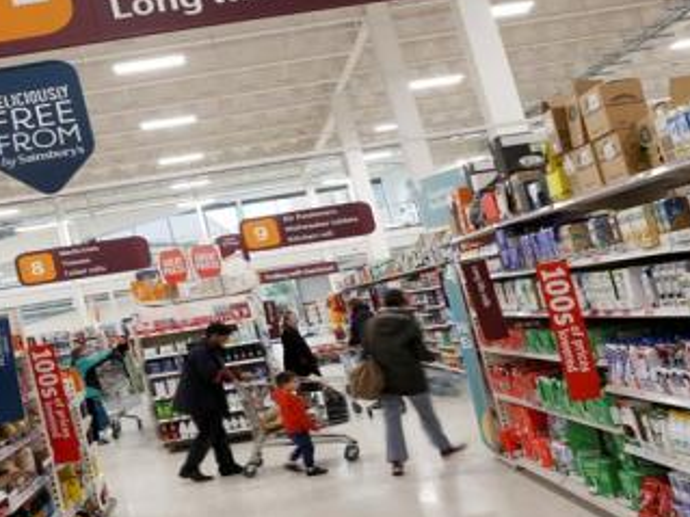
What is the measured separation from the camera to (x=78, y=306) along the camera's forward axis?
2448 centimetres

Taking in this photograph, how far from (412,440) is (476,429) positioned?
0.79m

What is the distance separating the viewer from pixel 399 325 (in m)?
8.04

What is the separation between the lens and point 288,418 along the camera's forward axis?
876 centimetres

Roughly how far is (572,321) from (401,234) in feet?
71.7

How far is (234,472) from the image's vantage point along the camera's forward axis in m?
9.27

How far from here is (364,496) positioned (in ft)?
24.6

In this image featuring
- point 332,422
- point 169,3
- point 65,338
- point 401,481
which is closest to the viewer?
point 169,3

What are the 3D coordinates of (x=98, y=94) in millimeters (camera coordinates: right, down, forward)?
(-4414, -2945, 15857)

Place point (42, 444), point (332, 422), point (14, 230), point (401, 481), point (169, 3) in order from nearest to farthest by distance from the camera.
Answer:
1. point (169, 3)
2. point (42, 444)
3. point (401, 481)
4. point (332, 422)
5. point (14, 230)

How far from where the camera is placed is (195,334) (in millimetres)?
12233

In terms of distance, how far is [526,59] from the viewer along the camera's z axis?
2052 centimetres

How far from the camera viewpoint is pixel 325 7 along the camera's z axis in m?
2.95

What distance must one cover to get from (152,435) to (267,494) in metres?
6.56

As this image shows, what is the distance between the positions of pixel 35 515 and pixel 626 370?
367 centimetres

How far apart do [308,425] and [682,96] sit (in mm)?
5188

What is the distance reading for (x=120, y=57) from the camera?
12.9 m

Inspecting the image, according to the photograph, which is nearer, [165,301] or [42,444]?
[42,444]

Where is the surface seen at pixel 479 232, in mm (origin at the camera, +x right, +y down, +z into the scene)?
(1017, -207, 7284)

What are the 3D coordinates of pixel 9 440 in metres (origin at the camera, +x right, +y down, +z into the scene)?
(-2.08, 1.13, 5.52)

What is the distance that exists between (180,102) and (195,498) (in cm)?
1032

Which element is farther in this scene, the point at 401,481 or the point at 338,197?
the point at 338,197

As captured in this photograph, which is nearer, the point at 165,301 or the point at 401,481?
the point at 401,481
